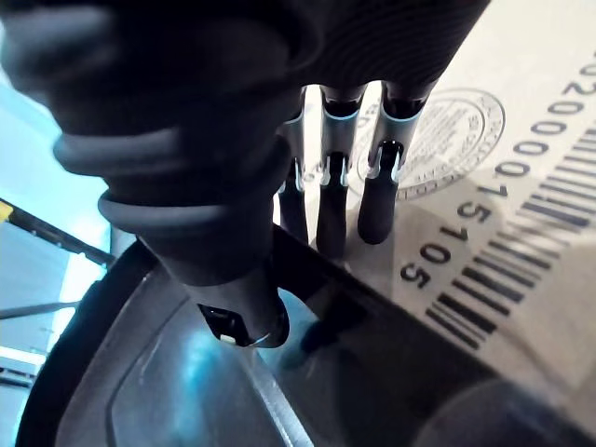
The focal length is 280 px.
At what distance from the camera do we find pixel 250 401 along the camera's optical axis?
0.114 meters

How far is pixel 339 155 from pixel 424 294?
0.062 meters

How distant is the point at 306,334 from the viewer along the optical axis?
113mm

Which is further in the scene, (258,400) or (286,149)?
(258,400)

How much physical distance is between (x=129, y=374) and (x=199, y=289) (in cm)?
13.5

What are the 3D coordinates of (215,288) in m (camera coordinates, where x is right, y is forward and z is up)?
(-0.018, 0.066, -0.013)

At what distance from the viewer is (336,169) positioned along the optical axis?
118mm

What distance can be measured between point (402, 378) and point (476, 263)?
4.4 centimetres

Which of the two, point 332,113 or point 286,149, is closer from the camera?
point 286,149

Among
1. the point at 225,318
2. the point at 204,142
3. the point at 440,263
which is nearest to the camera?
the point at 204,142

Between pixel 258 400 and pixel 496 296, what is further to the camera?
pixel 258 400

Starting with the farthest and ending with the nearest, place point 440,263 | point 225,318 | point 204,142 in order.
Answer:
1. point 440,263
2. point 225,318
3. point 204,142

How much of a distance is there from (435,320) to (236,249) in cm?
6.9

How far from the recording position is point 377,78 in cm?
6.3

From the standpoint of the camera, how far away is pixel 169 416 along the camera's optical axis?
0.437 ft

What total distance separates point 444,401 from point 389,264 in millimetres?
47

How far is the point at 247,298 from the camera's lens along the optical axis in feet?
0.232

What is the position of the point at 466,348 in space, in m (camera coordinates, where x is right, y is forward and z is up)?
(0.051, 0.082, -0.034)

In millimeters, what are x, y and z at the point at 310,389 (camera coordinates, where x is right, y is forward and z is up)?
(7, 105, -58)

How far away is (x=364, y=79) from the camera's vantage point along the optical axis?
0.061m

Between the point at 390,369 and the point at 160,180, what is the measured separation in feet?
0.283

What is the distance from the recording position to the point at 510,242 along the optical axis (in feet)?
0.289

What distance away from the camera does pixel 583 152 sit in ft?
0.273
